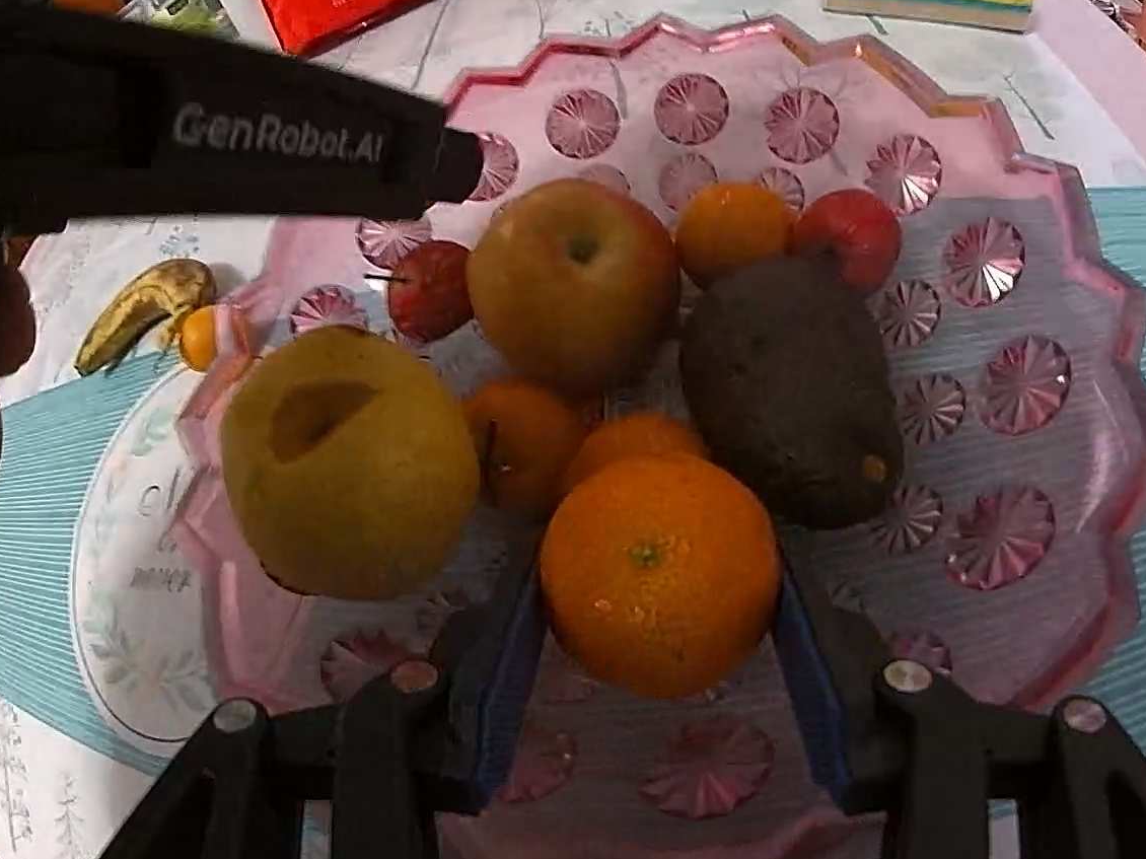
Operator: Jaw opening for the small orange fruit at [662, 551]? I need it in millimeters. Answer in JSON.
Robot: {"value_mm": 42}
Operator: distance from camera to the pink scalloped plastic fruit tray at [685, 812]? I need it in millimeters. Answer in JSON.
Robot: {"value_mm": 100}
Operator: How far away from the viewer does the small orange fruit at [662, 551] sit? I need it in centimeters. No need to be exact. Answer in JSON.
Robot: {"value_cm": 10}
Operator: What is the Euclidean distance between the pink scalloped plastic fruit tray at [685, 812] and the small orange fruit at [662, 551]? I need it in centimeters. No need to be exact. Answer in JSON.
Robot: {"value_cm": 5}
